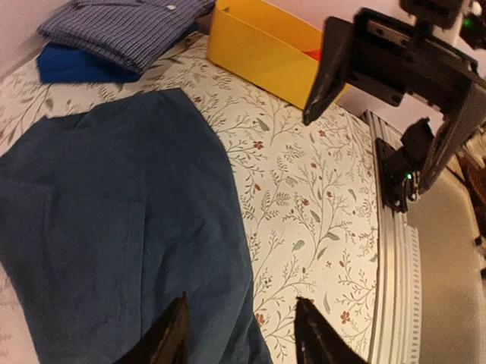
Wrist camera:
How far ahead of the fingertips, along the approach axis, is the blue small-check button shirt at <126, 26>? Approximately 33.6 cm.
Would you say the bright blue folded cloth at <77, 64> is less than 60 cm from the gripper's fingertips? yes
Gripper vs the blue small-check button shirt at <126, 26> in the camera picture: move up or move down to point straight at it? Up in the wrist-cam view.
Relative to my fingertips, how far to the side is the blue small-check button shirt at <126, 26>? About 18.0 cm left.
